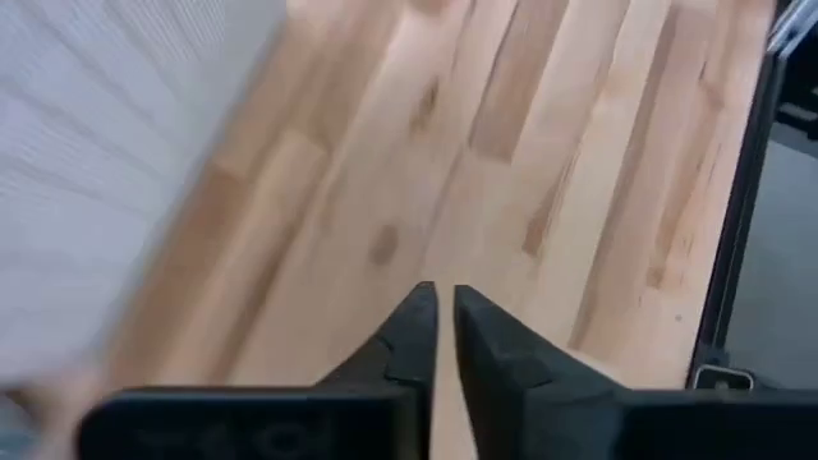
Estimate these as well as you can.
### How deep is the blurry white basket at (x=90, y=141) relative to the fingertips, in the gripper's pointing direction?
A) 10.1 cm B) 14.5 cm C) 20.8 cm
A) 10.1 cm

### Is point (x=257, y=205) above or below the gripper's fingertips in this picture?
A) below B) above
B) above

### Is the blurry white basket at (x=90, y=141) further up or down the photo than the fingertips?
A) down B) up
B) up

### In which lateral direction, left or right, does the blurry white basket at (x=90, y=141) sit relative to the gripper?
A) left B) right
A) left

